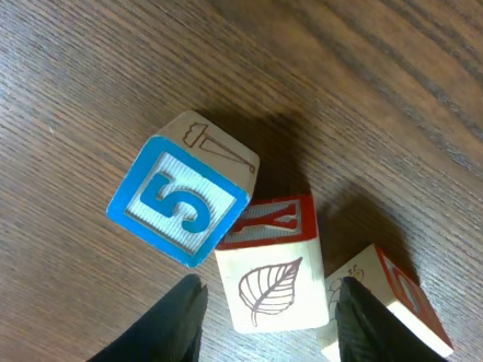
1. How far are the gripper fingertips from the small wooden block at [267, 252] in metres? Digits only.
0.011
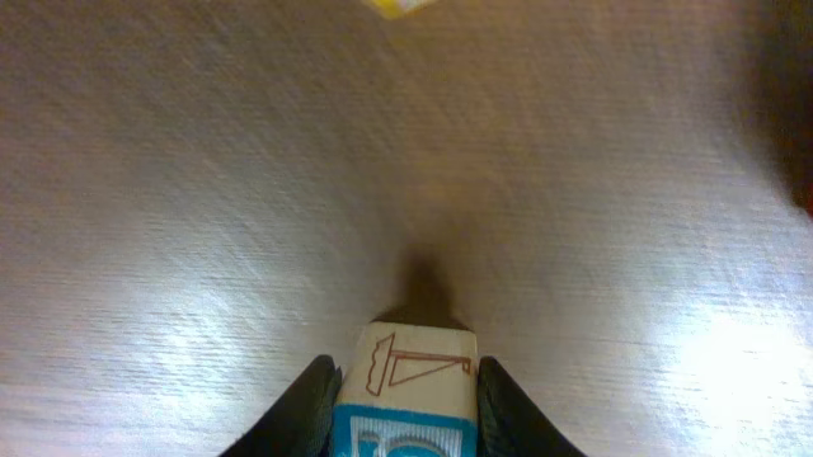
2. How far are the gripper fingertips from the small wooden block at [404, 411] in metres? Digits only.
0.014
